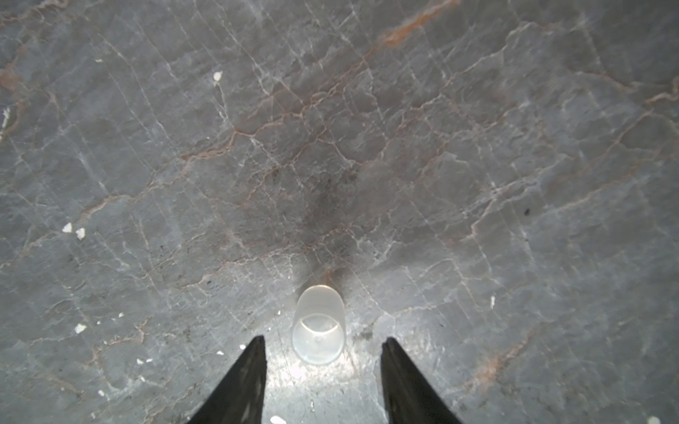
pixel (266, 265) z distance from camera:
127mm
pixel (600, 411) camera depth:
131mm
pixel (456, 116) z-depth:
114mm
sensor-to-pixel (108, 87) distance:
118mm
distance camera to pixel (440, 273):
124mm
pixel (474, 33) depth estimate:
110mm
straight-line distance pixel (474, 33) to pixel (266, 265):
146mm
